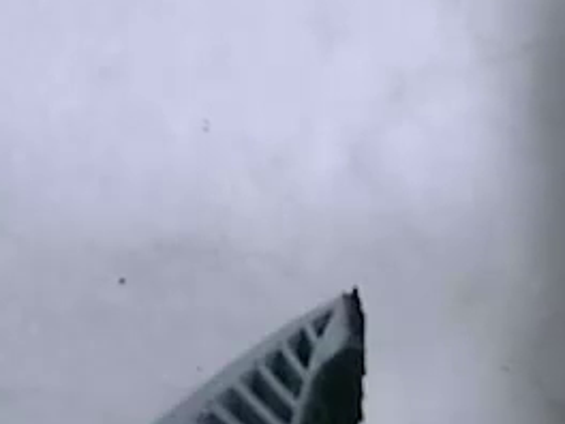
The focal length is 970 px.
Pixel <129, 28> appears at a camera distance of 17.1cm.
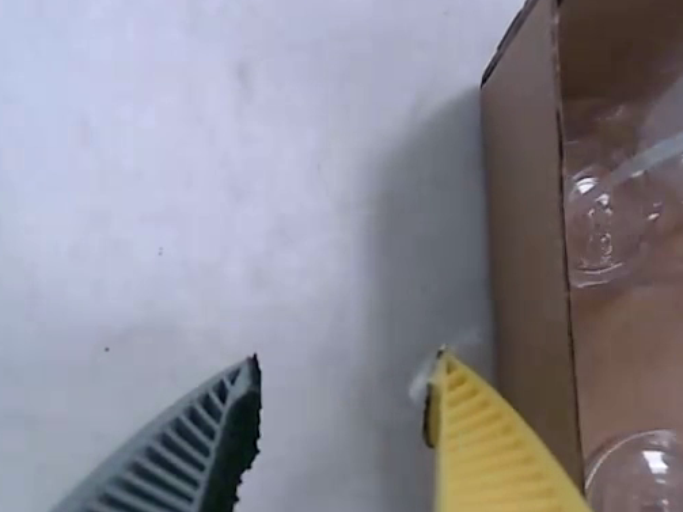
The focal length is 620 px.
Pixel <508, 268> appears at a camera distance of 15.4cm.
